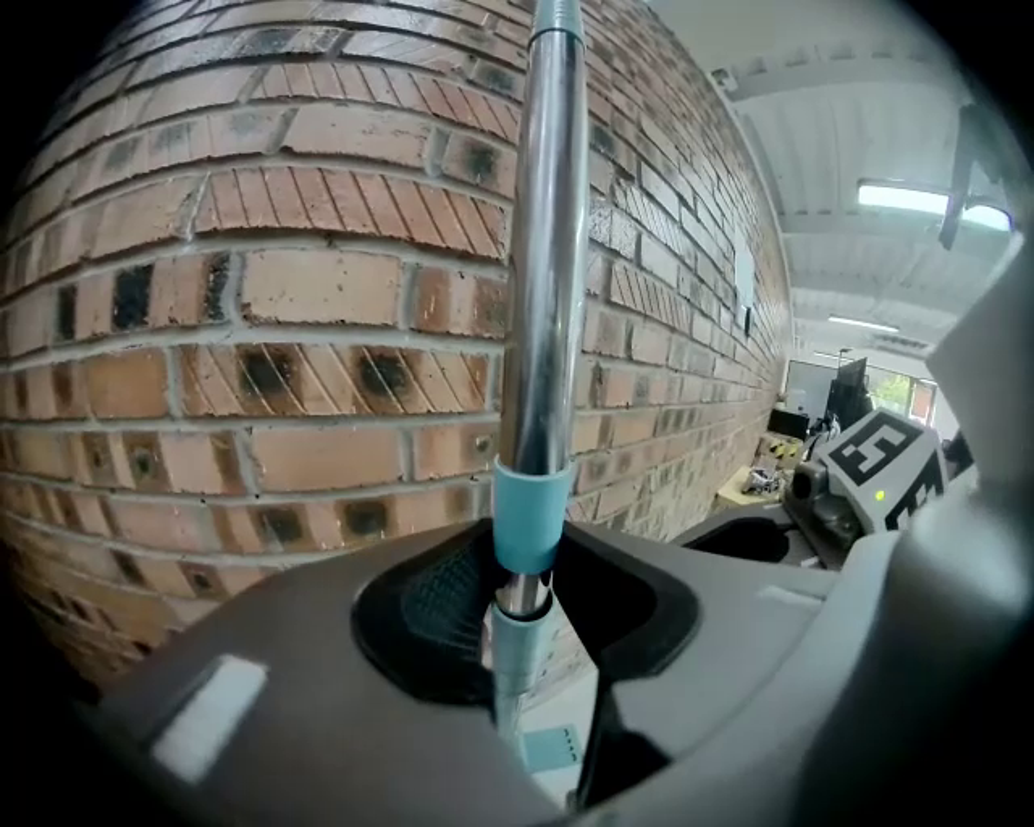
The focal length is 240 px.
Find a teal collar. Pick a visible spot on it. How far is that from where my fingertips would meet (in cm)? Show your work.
Where the fingertips would meet: pixel (536, 519), depth ≈ 11.0 cm
Teal collar: pixel (529, 519), depth ≈ 7.4 cm
Forward = object depth − fingertip depth = 7.4 − 11.0 = -3.6 cm
Right of the fingertips ≈ -0.5 cm
Down from the fingertips ≈ -1.7 cm
Total distance = √(forward² + right² + down²) = √((-3.6)² + (-0.5)² + (-1.7)²) = 4.0 cm
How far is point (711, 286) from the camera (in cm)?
40.4
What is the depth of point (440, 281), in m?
0.163
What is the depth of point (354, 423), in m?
0.154
